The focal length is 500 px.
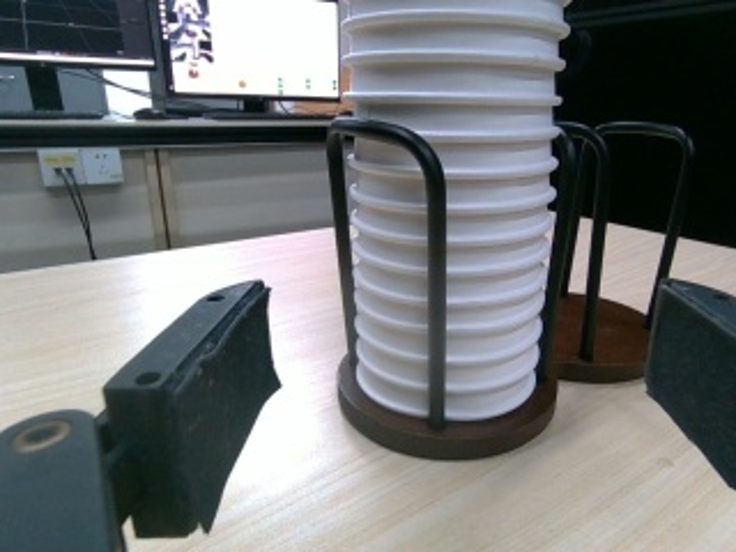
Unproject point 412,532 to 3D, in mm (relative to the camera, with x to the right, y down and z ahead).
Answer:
(16, 88, 170)

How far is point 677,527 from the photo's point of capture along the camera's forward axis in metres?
0.165

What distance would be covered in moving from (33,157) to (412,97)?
54.43 inches

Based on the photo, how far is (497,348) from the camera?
19.9cm

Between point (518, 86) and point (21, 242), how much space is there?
56.07 inches

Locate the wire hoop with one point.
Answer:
[415,263]

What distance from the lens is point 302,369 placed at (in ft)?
0.915

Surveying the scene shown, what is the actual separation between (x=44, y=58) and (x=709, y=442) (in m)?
1.895

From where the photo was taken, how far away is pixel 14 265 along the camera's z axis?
1284 millimetres

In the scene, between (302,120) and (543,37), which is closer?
(543,37)

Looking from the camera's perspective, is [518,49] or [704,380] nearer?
[704,380]

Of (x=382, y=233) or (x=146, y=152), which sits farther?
(x=146, y=152)

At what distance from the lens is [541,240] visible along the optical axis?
0.648ft

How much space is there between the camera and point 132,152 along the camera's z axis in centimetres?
140.0

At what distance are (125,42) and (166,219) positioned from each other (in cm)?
61.5

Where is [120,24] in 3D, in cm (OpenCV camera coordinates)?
(-75.9, -77.9, 160.5)

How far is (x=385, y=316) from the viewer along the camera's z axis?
0.206 metres

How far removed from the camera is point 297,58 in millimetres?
1825
